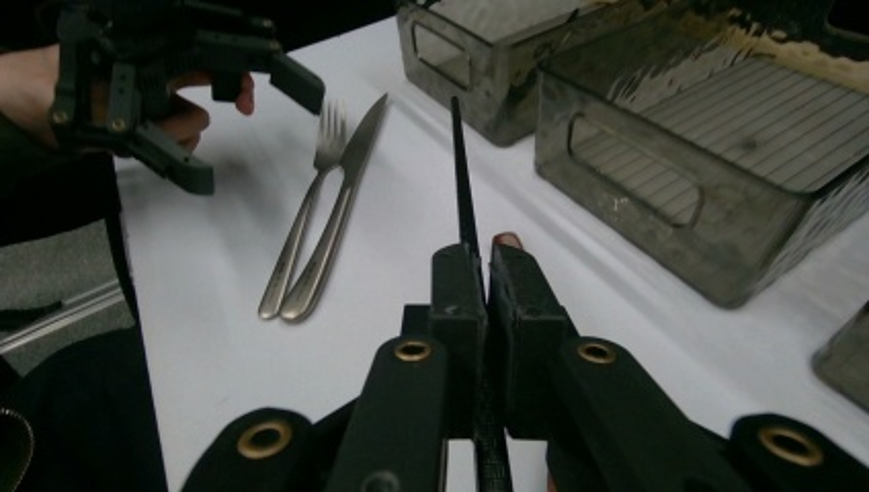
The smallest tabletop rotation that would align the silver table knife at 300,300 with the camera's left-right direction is 82°.
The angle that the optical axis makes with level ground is 47°.
